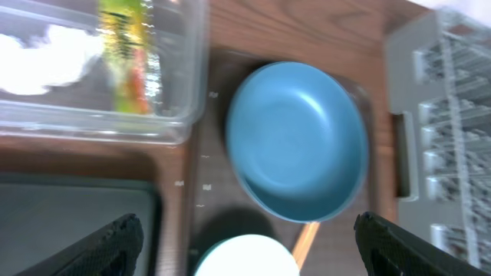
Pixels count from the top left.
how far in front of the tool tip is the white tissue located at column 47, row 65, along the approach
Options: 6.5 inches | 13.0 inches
6.5 inches
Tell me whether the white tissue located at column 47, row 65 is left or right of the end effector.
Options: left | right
left
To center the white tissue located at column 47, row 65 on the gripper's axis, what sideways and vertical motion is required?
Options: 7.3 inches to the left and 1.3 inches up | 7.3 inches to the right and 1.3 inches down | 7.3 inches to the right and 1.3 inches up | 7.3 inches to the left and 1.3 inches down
7.3 inches to the left and 1.3 inches up
